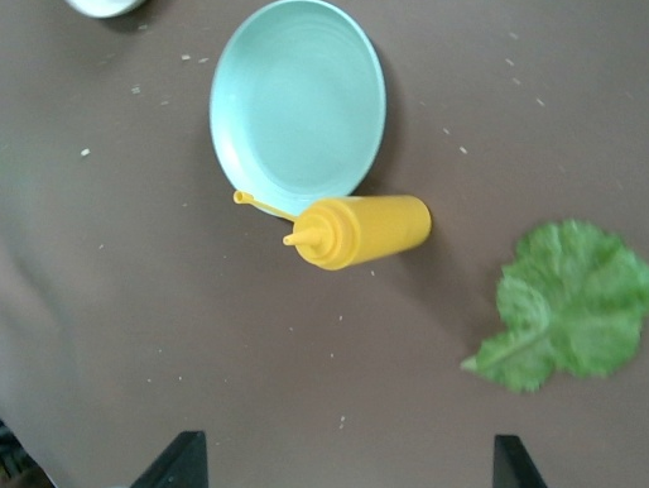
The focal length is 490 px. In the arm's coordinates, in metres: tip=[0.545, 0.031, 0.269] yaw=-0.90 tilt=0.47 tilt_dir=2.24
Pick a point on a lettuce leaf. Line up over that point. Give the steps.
Lettuce leaf: at (576, 296)
Going straight down, the gripper lands at: (515, 308)
Offset right in the picture: about 0.044 m
Offset up in the picture: about 0.010 m
Picture right, in the arm's axes = (cos(yaw), sin(yaw)) = (cos(-0.90), sin(-0.90)) = (0.622, -0.783)
Picture up, in the arm's axes = (-sin(yaw), cos(yaw)) = (0.783, 0.622)
Move = offset right * picture right + offset up * picture up = 0.044 * (0.622, -0.783) + 0.010 * (0.783, 0.622) = (0.035, -0.028) m
New position = tip + move = (0.545, 0.031) + (0.035, -0.028) = (0.580, 0.003) m
Length of the move = sqrt(0.035^2 + (-0.028)^2) = 0.045 m
Lined up before the move (within 0.02 m)? 0.045 >= 0.02, so no
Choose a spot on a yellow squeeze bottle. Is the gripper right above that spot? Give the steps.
Yellow squeeze bottle: at (340, 233)
Going straight down, the gripper lands at: (515, 308)
Offset right in the picture: about -0.081 m
Offset up in the picture: about 0.065 m
Picture right, in the arm's axes = (cos(yaw), sin(yaw)) = (cos(-0.90), sin(-0.90)) = (0.622, -0.783)
Picture up, in the arm's axes = (-sin(yaw), cos(yaw)) = (0.783, 0.622)
Move = offset right * picture right + offset up * picture up = -0.081 * (0.622, -0.783) + 0.065 * (0.783, 0.622) = (0.001, 0.104) m
New position = tip + move = (0.545, 0.031) + (0.001, 0.104) = (0.546, 0.135) m
Length of the move = sqrt(0.001^2 + 0.104^2) = 0.104 m
Lined up (within 0.02 m)? 0.104 >= 0.02, so no
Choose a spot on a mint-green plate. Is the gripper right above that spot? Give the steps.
Mint-green plate: at (298, 97)
Going straight down, the gripper lands at: (515, 308)
Offset right in the picture: about -0.215 m
Offset up in the picture: about 0.189 m
Picture right, in the arm's axes = (cos(yaw), sin(yaw)) = (cos(-0.90), sin(-0.90)) = (0.622, -0.783)
Picture up, in the arm's axes = (-sin(yaw), cos(yaw)) = (0.783, 0.622)
Move = offset right * picture right + offset up * picture up = -0.215 * (0.622, -0.783) + 0.189 * (0.783, 0.622) = (0.014, 0.286) m
New position = tip + move = (0.545, 0.031) + (0.014, 0.286) = (0.559, 0.317) m
Length of the move = sqrt(0.014^2 + 0.286^2) = 0.286 m
Lined up (within 0.02 m)? 0.286 >= 0.02, so no
